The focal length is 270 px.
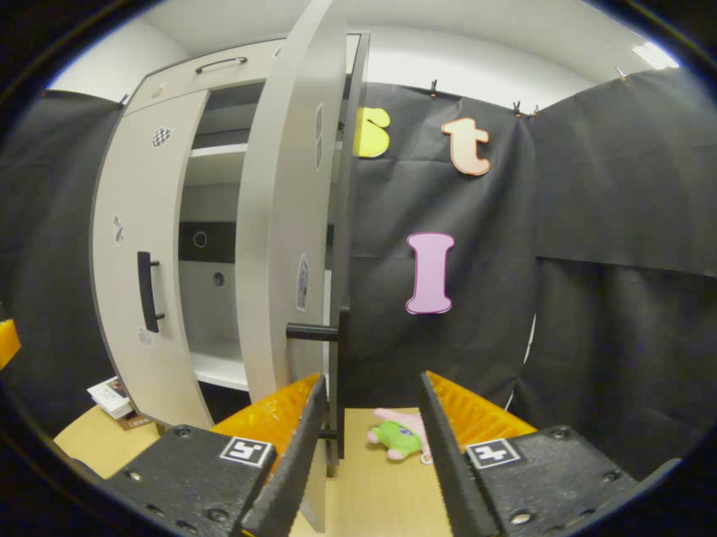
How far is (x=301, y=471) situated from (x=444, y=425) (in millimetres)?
57

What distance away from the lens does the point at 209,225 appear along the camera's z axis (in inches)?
9.15

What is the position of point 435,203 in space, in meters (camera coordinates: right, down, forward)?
(0.094, -0.091, 0.311)

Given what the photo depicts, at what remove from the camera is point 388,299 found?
32.2cm

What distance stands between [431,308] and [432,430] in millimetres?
247

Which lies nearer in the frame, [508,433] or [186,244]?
[508,433]

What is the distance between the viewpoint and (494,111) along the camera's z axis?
0.970ft

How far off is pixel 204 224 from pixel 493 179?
0.354 m

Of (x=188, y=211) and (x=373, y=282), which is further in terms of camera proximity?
(x=373, y=282)

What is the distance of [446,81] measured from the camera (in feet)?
0.941

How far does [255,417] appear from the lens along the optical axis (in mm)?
91

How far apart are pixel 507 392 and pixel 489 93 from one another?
56.3 centimetres

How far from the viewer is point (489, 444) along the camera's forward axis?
2.22 inches

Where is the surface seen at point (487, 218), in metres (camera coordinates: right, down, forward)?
(0.170, -0.076, 0.319)

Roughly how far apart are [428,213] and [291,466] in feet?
1.021

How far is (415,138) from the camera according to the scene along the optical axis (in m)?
0.297

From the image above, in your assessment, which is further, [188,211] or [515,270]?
[515,270]

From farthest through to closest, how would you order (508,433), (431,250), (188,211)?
(431,250), (188,211), (508,433)

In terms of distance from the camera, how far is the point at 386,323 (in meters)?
0.326

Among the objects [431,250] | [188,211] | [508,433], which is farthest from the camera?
[431,250]

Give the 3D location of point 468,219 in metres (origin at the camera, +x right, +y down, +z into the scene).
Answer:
(0.140, -0.072, 0.316)

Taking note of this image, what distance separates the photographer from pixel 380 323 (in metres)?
0.325

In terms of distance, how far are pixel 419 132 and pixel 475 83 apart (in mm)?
165
